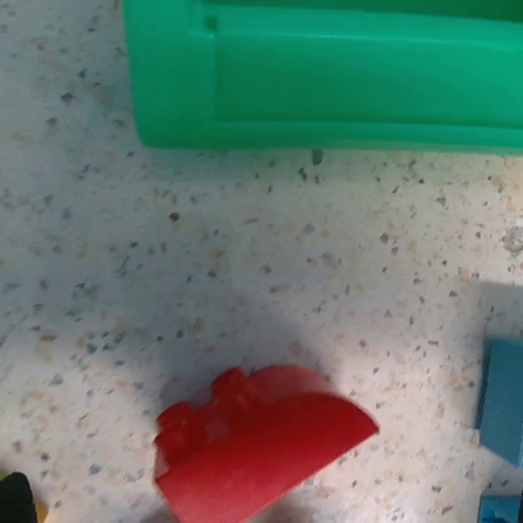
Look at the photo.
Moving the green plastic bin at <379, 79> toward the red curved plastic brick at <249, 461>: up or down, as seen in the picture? Down
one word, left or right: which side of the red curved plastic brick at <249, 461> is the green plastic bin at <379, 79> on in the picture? Right
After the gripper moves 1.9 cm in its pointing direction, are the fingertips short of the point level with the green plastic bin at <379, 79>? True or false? True
